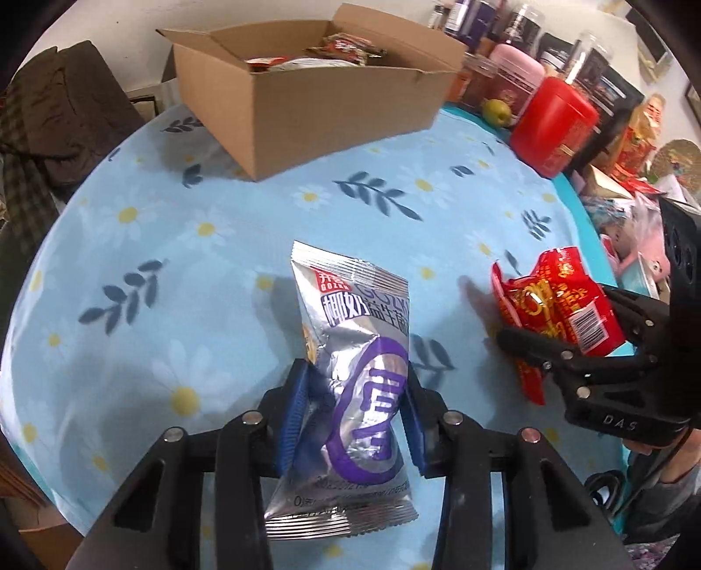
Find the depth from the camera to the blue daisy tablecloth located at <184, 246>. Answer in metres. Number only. 0.139
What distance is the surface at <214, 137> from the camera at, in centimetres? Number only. 19.3
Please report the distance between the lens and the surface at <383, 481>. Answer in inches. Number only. 2.8
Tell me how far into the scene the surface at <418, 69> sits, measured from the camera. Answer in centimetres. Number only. 15.7
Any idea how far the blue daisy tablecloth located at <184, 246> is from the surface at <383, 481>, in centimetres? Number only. 15.8
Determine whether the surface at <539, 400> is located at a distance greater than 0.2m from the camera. no
